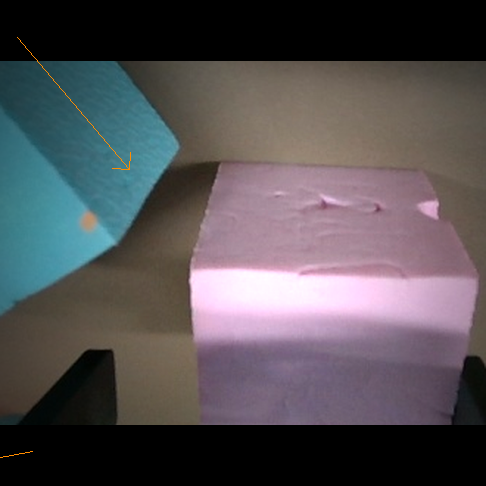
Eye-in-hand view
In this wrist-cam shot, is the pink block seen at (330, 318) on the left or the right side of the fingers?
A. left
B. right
B
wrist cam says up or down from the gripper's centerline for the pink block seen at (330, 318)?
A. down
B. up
B
